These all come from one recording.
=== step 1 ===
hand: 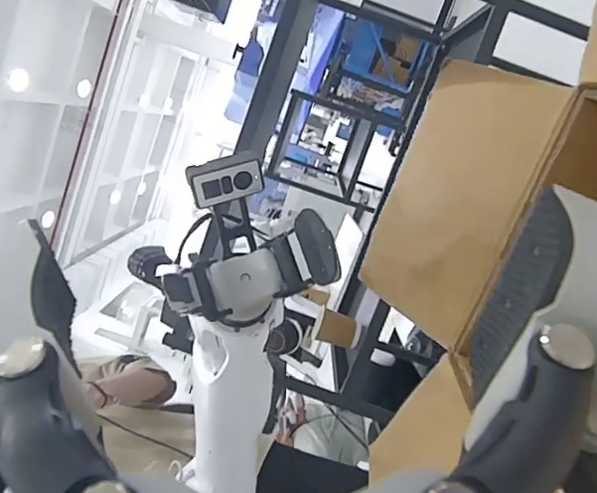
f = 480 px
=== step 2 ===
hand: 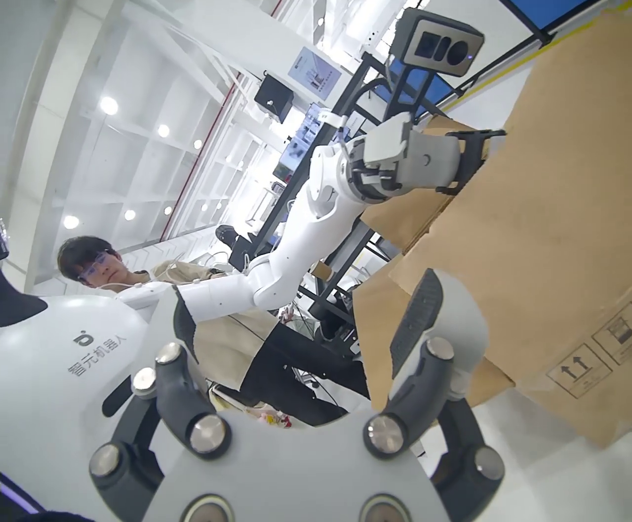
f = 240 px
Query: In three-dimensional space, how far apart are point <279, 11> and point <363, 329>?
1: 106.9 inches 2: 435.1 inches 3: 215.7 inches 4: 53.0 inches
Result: 3
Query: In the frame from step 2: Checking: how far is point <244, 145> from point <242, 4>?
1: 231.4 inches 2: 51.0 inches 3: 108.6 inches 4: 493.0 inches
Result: 3
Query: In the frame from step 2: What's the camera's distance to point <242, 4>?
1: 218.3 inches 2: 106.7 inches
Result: 2
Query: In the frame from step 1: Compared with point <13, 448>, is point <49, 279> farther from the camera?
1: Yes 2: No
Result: 1
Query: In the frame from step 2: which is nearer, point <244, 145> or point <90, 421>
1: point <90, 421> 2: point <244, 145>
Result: 1
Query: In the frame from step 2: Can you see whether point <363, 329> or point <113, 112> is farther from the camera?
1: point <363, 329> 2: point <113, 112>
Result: 2
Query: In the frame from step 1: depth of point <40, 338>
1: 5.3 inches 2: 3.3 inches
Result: 2
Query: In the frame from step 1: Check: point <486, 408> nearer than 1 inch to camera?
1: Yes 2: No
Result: 2
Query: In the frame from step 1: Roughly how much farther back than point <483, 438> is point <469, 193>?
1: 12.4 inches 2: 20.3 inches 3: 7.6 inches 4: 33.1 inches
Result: 1
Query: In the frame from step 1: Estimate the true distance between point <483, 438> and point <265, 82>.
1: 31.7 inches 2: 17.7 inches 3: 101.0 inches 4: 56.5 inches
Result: 1
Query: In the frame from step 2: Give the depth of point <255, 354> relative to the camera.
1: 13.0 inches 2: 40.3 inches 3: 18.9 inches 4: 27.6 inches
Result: 2
